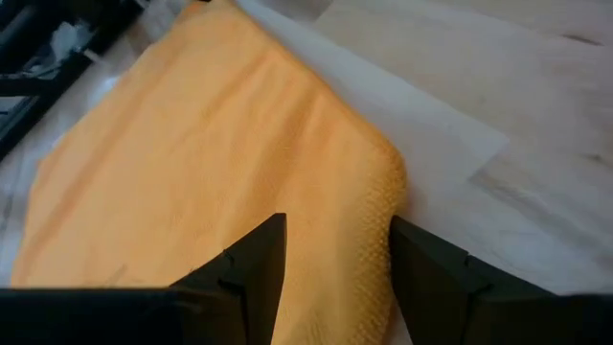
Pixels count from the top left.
Estimate the straight-line distance from the gripper tips to the orange cloth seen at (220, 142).

The gap between the jaw tips and the orange cloth is about 116 millimetres.

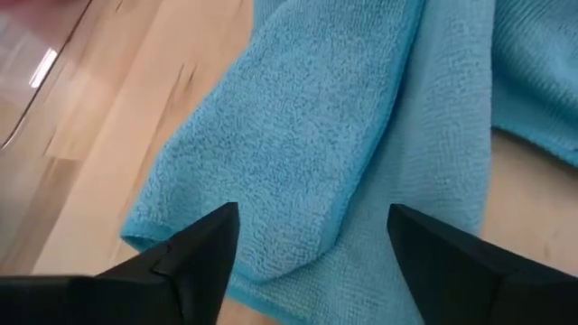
Estimate the straight-line distance from the gripper tips to the cloth seen at (336, 284).

The gap between the jaw tips and the cloth seen at (336, 284) is about 36 millimetres.

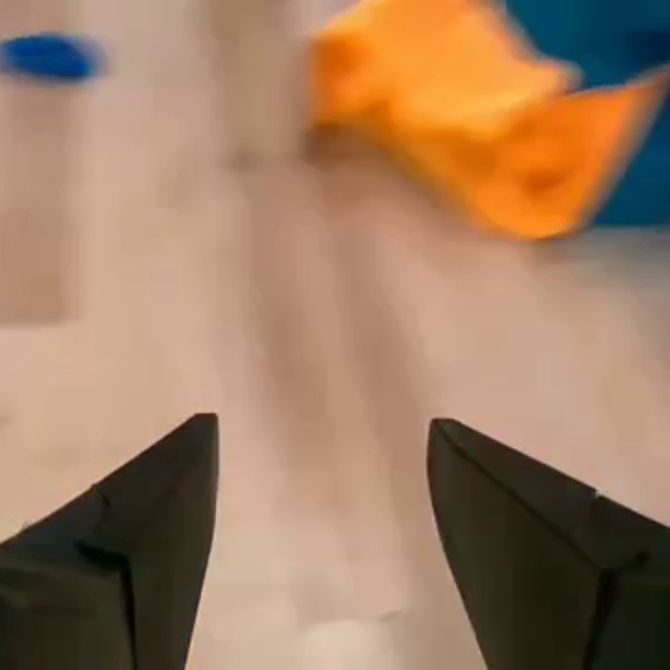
Estimate the straight-line distance from the gripper tips to the orange cloth seen at (430, 77).

The gap between the jaw tips and the orange cloth seen at (430, 77) is about 323 millimetres.

